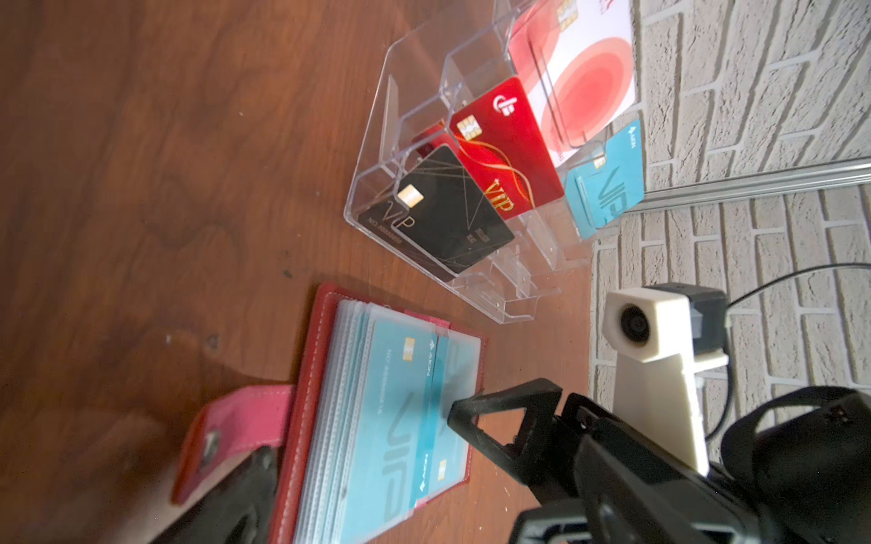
1. If the black VIP card seen at (x=443, y=221) got shoved away from the red-and-white card seen at (x=584, y=89), would it move to the right from the camera's view?
(A) yes
(B) no
B
2. Sweeping your eyes across from the right edge, would the teal card seen at (x=609, y=189) be seen after or before the midpoint?
(A) before
(B) after
A
3. Someone sees this photo reflected in a mirror. Which half, left or right, should they look at to find the teal card seen at (x=609, y=189)?
(A) right
(B) left
B
4. If pixel size alone were used to judge real size, would that method overestimate or underestimate the red VIP card seen at (x=509, y=155) relative to the teal card seen at (x=609, y=189)?
(A) underestimate
(B) overestimate
B
5. If you stood in front of the camera, facing it, which way, left or right, would you turn your head to look straight at the red-and-white card seen at (x=584, y=89)?
(A) left
(B) right
A
6. For which would a laser rangefinder at the camera measure a longer light flight time: the red VIP card seen at (x=509, y=155) or the teal card seen at (x=609, y=189)?
(A) the teal card
(B) the red VIP card
A
